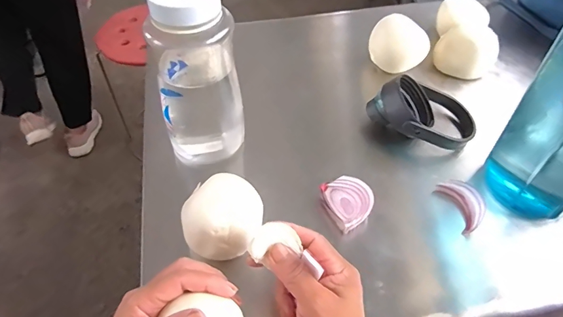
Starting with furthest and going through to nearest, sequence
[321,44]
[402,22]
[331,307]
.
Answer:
1. [321,44]
2. [402,22]
3. [331,307]

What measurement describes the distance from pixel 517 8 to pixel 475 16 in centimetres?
19.3

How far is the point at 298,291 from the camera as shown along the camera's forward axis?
0.31m

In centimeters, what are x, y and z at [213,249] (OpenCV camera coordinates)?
(-6.5, 8.6, 38.2)

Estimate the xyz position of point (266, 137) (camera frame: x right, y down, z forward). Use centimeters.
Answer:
(-3.0, -4.0, 78.0)

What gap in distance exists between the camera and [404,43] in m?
0.57

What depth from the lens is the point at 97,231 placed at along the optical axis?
1.27 meters

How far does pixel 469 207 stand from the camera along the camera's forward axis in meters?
0.44

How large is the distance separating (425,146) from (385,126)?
0.06 metres

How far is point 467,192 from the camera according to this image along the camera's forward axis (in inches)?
17.52

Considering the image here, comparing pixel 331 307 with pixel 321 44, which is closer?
pixel 331 307

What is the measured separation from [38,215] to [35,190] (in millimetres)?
109

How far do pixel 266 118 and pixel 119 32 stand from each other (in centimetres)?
71.4

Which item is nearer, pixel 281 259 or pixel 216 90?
pixel 281 259

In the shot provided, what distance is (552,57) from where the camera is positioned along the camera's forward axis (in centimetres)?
35.9

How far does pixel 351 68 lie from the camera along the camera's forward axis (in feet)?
2.57

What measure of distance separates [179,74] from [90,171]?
1124 millimetres

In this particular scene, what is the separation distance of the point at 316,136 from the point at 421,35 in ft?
0.96

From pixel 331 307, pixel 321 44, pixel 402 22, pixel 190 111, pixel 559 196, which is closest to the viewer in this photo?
pixel 331 307

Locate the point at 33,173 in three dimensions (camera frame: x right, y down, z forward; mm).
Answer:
(-863, 51, 1400)

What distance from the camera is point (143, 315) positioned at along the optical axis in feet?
0.99

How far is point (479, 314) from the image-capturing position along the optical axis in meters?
0.37

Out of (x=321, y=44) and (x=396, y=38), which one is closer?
(x=396, y=38)
